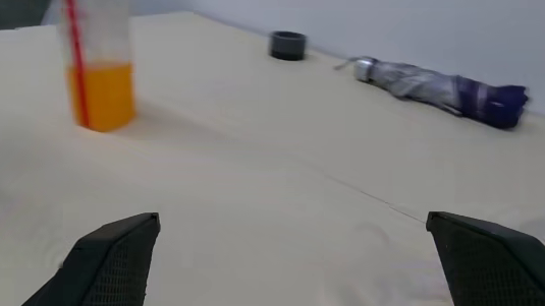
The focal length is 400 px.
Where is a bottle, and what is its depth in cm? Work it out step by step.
Pixel: (97, 11)
Endpoints: (65, 39), (129, 34)
Apparent span = √((129 − 65)² + (39 − 34)²) = 64 px
Actual span ≈ 5.8 cm
Distance = focal length × actual span ÷ apparent span = 400 × 5.8 ÷ 64 = 36.2 cm
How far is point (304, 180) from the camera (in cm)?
36.0
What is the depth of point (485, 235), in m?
0.079
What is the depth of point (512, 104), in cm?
50.1
